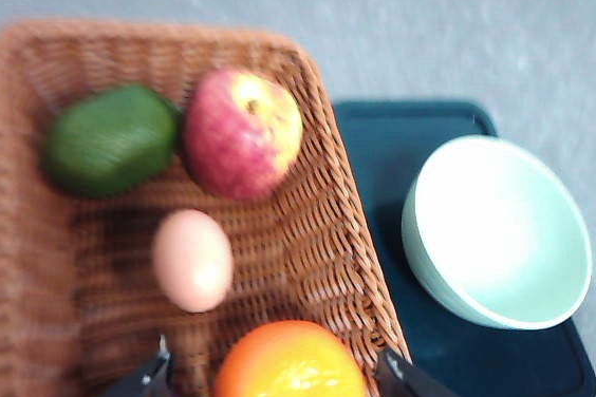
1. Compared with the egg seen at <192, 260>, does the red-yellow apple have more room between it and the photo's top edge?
no
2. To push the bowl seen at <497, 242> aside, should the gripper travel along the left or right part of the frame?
right
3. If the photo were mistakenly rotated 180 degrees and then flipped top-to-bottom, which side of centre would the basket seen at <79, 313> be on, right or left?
right
